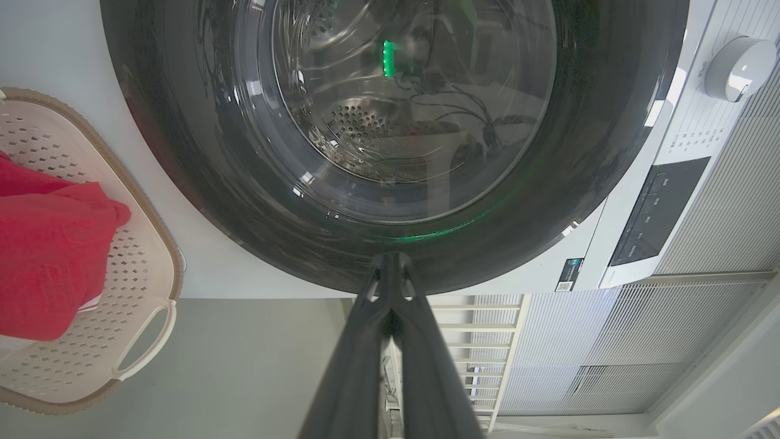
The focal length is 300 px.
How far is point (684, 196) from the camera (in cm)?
38.6
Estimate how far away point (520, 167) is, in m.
0.330
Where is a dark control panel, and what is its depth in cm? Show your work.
Pixel: (657, 219)
Edges: (628, 263), (681, 161)
Size in the image = √((681 - 628)² + (263 - 161)²) = 115 px
True size ≈ 15.5 cm
Distance = focal length · true size / size in the image = 300 · 15.5 / 115 = 40.4 cm
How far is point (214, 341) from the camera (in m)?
0.768
